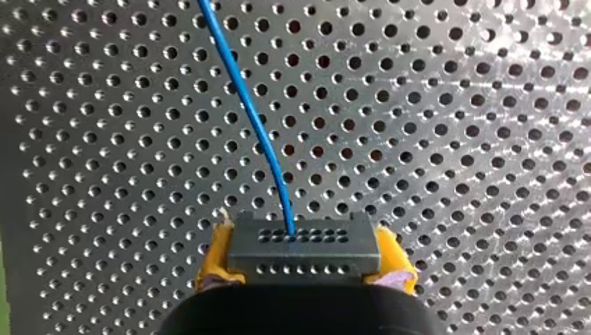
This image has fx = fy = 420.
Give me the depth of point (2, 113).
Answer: 29.8 cm
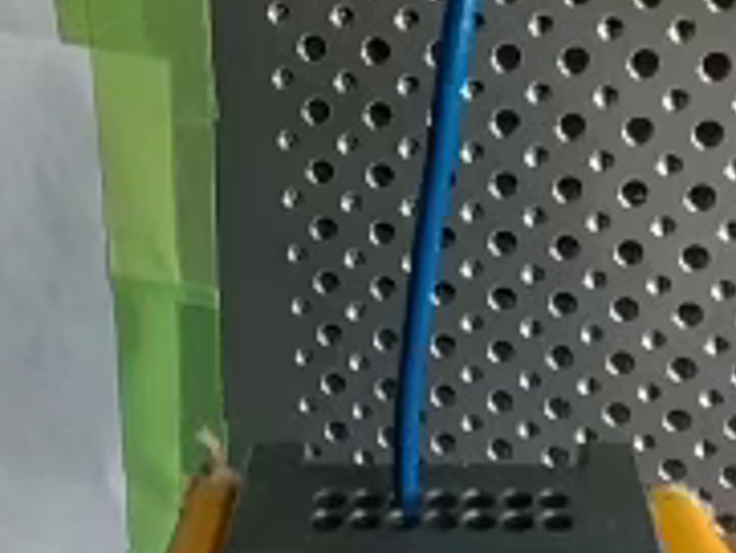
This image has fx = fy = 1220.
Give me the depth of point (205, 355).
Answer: 44.4 cm
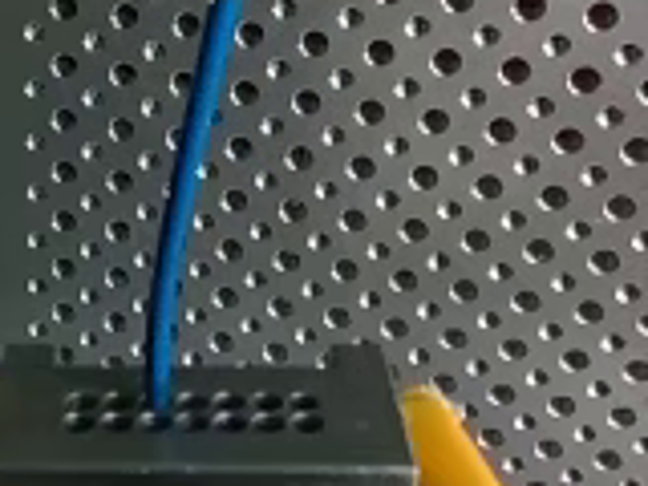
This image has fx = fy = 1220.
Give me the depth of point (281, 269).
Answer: 42.4 cm
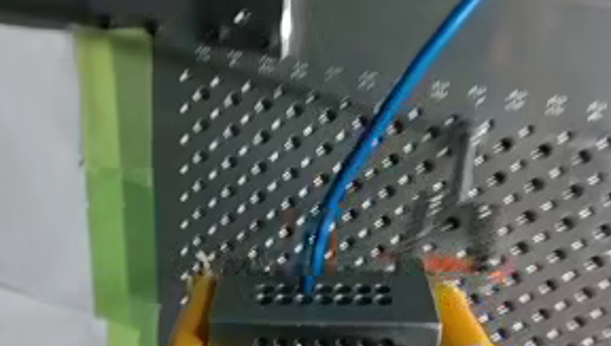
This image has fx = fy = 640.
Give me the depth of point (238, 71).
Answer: 38.1 cm
